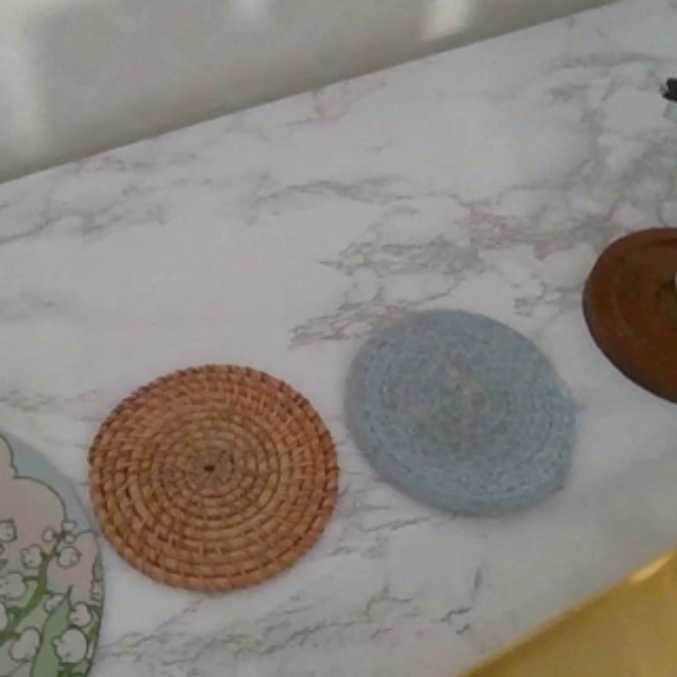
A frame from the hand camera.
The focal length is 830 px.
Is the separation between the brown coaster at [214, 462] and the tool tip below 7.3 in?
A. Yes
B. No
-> B
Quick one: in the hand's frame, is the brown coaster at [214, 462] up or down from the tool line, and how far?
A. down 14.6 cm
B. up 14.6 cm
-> A
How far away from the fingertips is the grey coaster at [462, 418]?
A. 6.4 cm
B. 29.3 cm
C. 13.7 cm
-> B
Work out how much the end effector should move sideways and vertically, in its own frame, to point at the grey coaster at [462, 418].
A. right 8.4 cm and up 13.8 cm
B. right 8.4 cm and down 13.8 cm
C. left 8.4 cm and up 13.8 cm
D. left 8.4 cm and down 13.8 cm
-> B
